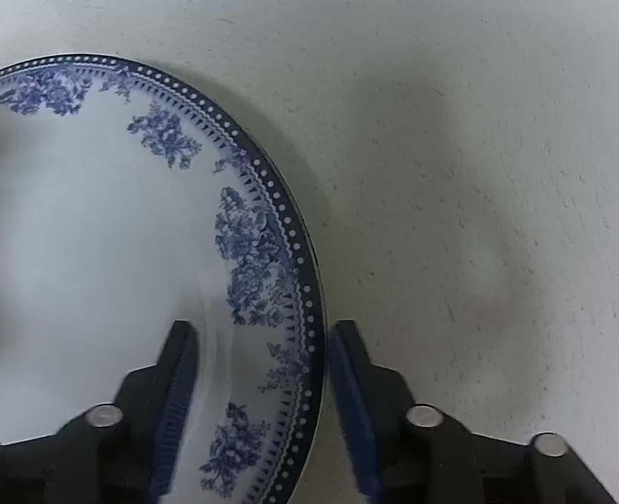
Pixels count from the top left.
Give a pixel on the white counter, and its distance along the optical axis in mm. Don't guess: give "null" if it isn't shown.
<471, 80>, 180 mm
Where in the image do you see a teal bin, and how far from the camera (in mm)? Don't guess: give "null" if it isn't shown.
null
